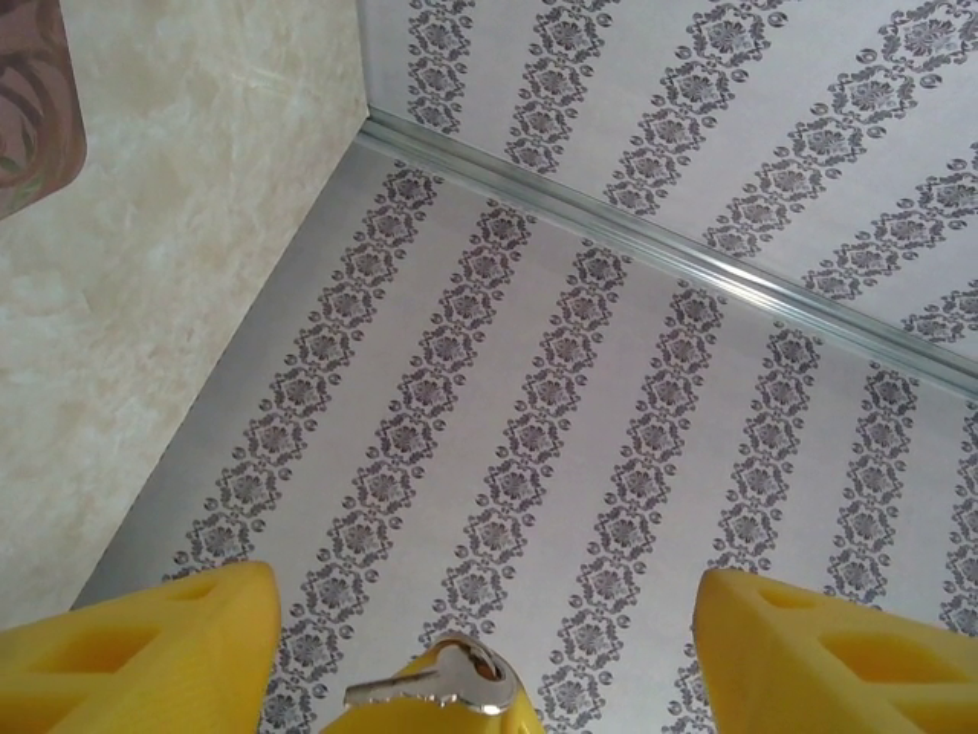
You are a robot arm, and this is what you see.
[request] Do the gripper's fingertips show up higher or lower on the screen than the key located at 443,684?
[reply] higher
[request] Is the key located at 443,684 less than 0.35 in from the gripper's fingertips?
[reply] no
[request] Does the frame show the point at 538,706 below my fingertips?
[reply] yes
